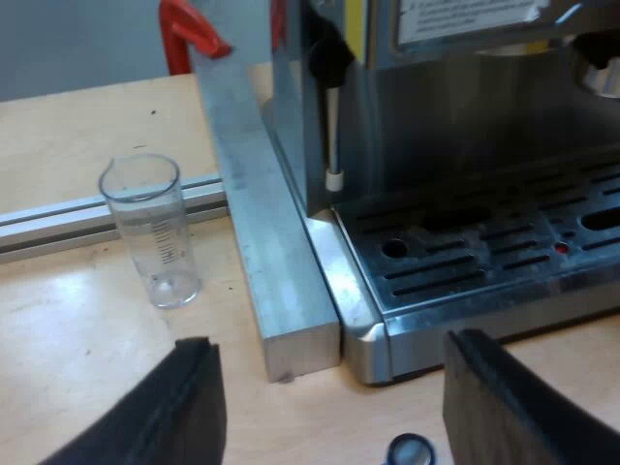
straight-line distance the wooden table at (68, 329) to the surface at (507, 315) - 0.32m
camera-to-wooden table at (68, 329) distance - 0.45m
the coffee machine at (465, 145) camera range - 0.45m
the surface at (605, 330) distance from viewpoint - 0.43m
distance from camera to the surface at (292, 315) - 0.39m
